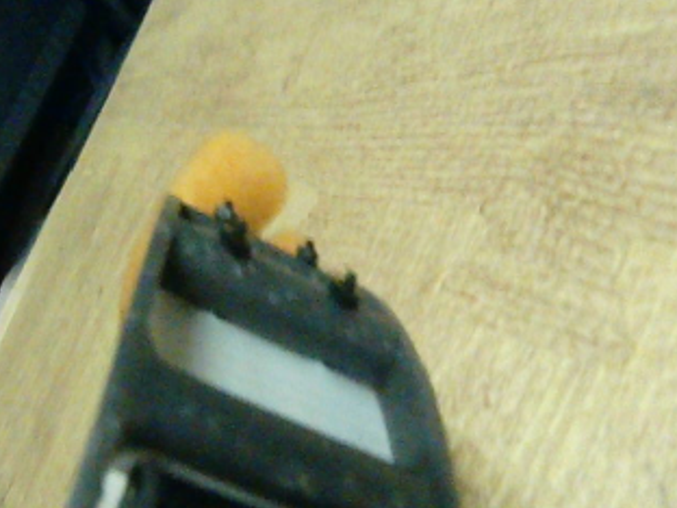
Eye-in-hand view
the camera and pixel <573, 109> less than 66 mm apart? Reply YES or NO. NO
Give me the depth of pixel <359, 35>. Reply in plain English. Depth: 232 mm.
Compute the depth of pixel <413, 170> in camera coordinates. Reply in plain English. Looks like 169 mm.
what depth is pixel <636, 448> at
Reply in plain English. 98 mm, roughly.
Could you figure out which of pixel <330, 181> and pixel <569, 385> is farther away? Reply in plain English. Pixel <330, 181> is the more distant one.
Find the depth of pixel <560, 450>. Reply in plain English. The depth is 105 mm.
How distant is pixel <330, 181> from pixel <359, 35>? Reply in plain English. They're about 69 mm apart.
